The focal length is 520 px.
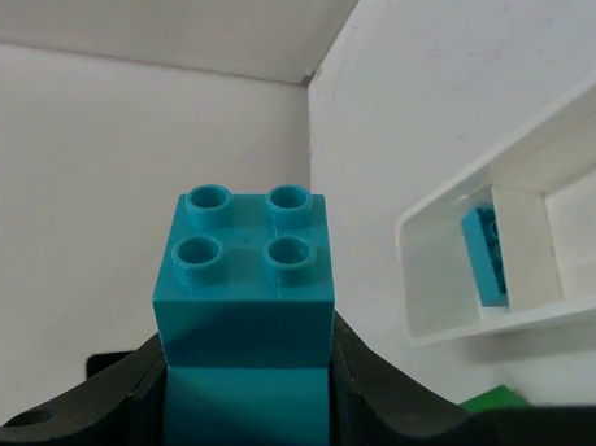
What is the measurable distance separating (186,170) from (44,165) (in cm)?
21.3

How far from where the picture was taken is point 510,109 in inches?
14.59

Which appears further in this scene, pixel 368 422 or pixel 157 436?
pixel 157 436

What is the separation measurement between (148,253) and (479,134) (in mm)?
537

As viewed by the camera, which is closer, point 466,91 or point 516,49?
point 516,49

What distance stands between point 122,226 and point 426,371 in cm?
51.6

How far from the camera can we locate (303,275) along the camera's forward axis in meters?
0.090

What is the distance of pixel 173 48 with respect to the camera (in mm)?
816

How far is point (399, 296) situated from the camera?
1.672 ft

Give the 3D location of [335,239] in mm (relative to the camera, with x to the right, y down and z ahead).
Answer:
(50, 23, 691)

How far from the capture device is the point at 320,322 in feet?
0.300

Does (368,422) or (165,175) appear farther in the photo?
(165,175)

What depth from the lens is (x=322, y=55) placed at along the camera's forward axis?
2.732ft

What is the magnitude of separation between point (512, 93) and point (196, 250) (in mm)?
337

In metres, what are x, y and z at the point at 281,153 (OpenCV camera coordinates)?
(-0.030, -0.118, 0.887)

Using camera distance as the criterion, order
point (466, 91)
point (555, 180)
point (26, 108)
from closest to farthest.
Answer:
point (555, 180) → point (466, 91) → point (26, 108)

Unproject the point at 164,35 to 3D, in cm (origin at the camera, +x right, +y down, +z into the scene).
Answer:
(-20.4, -28.4, 78.3)

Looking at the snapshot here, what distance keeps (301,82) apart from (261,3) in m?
0.213

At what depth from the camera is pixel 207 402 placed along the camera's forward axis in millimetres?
93

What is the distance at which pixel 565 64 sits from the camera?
325 millimetres

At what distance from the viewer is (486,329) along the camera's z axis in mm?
281

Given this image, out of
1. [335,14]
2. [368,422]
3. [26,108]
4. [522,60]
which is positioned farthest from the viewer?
[26,108]

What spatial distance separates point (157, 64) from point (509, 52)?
2.081ft
